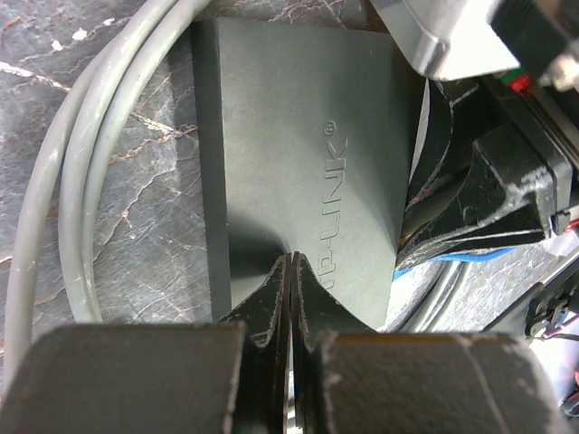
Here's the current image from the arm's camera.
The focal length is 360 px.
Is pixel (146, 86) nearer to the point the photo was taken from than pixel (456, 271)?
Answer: yes
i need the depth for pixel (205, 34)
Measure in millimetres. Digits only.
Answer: 112
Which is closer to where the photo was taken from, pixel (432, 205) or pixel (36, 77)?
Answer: pixel (36, 77)
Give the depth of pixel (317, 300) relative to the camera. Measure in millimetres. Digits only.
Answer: 97
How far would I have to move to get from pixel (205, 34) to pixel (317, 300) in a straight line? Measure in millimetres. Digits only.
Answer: 89
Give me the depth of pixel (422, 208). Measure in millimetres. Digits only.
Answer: 185
